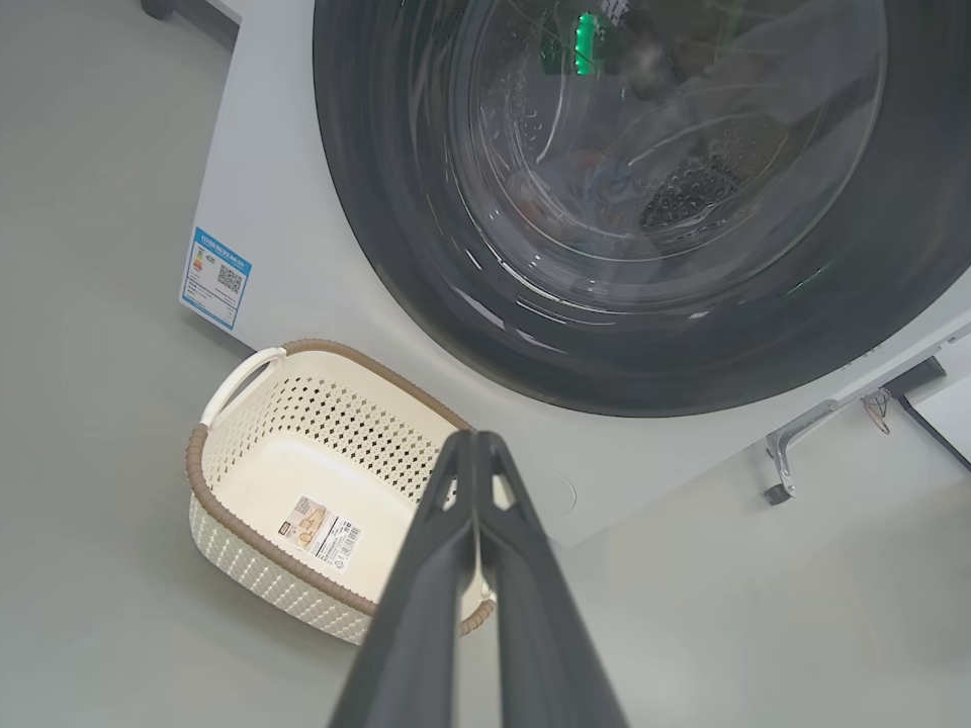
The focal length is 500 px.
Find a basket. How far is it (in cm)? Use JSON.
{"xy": [314, 453], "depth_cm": 52.6}
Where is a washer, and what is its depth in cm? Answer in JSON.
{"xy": [844, 185], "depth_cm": 32.5}
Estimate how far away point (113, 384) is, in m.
0.433
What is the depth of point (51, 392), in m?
0.397
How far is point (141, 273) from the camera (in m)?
0.496
